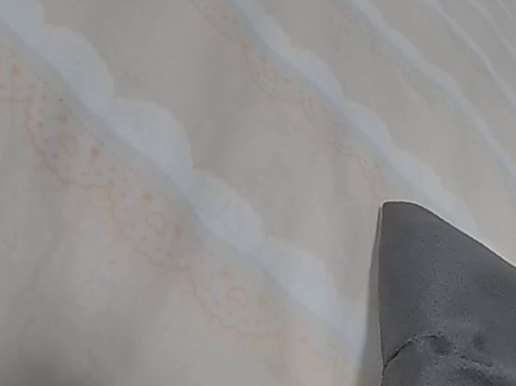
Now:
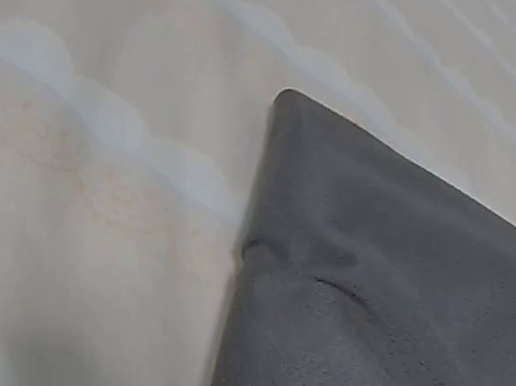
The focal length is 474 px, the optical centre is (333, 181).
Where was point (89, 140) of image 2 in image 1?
[206, 237]
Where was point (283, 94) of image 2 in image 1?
[393, 204]
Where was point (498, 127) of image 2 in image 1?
out of view
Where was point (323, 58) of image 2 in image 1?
[418, 163]
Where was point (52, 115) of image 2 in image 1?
[171, 206]
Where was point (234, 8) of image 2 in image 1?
[340, 107]
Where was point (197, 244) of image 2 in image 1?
[304, 354]
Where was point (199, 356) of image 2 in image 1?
out of view
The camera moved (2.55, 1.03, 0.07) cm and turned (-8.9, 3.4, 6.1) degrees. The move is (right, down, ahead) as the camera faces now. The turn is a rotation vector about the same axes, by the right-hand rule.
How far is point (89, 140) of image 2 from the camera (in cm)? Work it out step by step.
Same point in image 1: (206, 237)
Lens distortion: too large to triangulate
Depth by eye ~ 11.5 cm
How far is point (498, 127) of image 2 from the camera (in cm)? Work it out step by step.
Same point in image 1: out of view, so can't triangulate
Depth by eye ~ 27.8 cm
